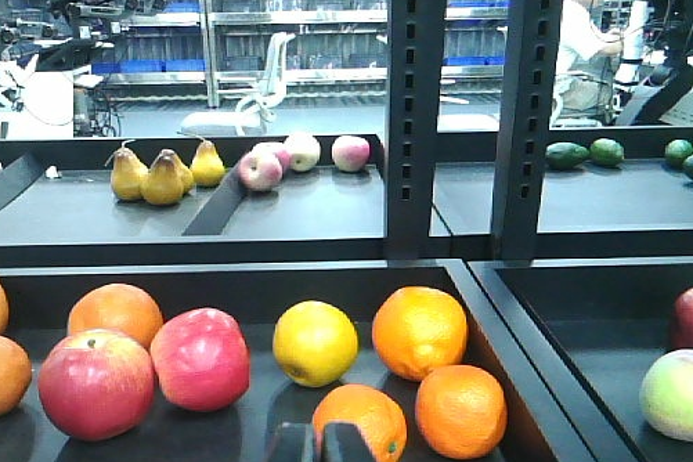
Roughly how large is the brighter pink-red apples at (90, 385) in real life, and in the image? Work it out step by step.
Real size ≈ 9.3 cm
Edges: (38, 385), (154, 385)
Size in the image = 154 - 38 = 116 px
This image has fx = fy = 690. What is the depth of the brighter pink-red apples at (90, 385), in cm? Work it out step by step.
Distance from the camera = focal length · real size / size in the image = 690 · 9.3 / 116 = 55.3 cm
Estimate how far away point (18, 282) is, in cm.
79.1
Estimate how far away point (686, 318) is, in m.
0.718
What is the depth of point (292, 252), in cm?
89.6
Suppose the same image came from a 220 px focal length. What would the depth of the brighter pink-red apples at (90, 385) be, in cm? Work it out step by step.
Distance from the camera = focal length · real size / size in the image = 220 · 9.3 / 116 = 17.6 cm
